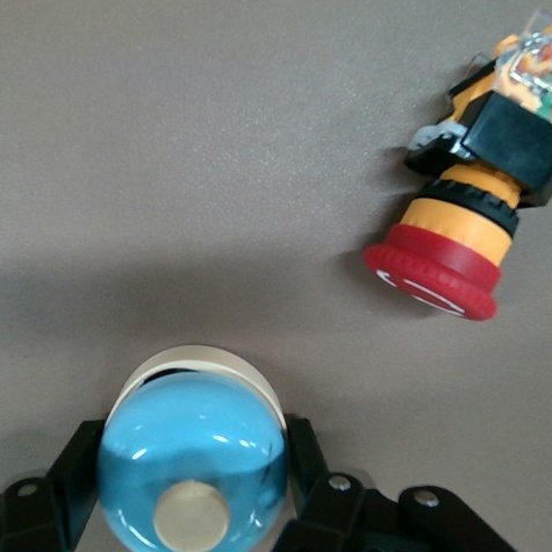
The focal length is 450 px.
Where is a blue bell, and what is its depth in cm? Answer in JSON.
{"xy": [187, 443], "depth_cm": 12.1}
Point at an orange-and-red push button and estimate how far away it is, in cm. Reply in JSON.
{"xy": [454, 244], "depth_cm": 11.5}
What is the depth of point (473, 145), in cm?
11.4
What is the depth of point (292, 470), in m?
0.14
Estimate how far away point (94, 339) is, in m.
0.15
